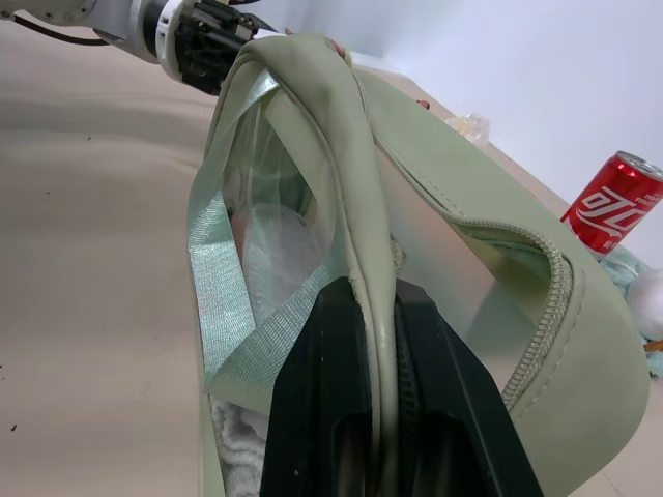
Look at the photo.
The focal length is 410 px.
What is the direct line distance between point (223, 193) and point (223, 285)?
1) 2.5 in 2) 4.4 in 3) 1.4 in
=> 1
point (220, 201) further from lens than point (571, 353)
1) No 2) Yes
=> 2
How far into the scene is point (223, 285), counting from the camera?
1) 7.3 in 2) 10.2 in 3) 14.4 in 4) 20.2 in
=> 1
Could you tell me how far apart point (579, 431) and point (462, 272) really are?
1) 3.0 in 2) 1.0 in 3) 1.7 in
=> 3
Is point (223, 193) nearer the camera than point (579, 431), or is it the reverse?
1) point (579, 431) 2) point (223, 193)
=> 1
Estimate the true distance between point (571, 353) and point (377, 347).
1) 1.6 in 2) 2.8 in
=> 1
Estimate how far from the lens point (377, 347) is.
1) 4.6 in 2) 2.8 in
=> 2
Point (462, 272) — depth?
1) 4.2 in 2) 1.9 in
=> 1
